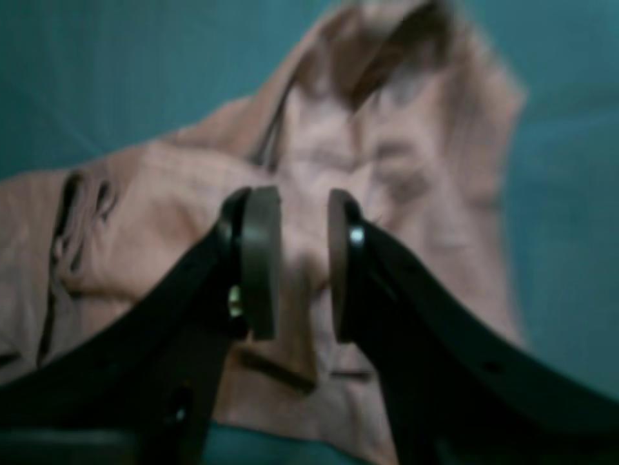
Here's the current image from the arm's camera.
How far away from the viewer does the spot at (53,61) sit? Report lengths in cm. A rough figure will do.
31 centimeters
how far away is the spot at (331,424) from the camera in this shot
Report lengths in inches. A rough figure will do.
7 inches
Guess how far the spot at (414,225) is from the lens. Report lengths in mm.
164 millimeters
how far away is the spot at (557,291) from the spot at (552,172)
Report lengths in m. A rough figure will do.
0.05 meters
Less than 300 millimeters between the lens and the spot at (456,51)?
Yes
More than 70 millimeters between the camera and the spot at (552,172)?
Yes
